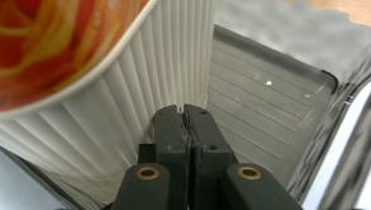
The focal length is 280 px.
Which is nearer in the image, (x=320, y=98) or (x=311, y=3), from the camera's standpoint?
(x=311, y=3)

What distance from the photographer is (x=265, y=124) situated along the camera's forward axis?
174 mm

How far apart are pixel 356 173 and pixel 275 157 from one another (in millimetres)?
78

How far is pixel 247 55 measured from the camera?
198mm

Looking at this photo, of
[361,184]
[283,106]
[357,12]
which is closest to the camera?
[361,184]

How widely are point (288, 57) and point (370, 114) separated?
3.91 inches

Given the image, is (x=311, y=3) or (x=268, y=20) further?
(x=268, y=20)

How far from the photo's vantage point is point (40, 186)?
0.512 ft

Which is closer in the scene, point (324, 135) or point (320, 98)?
point (324, 135)

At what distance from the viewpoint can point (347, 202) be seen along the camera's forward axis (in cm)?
8.5

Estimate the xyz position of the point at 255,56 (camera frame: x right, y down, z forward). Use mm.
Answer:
(47, -33, 197)

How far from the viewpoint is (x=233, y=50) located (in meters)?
0.20

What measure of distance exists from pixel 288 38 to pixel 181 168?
0.459 ft

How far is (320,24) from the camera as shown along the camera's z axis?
0.17m

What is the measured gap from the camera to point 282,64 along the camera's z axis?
0.19 m

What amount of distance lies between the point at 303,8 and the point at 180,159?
0.13 meters

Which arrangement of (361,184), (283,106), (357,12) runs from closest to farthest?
(361,184), (357,12), (283,106)

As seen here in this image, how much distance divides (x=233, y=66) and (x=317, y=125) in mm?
63

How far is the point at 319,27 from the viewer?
0.17 meters

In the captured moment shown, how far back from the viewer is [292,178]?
158 millimetres

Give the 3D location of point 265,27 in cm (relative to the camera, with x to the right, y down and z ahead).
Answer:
(5.2, -5.1, 18.9)

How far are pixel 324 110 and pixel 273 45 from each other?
0.177 feet

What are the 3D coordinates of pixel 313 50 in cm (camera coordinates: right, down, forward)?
(7.9, -3.4, 18.3)
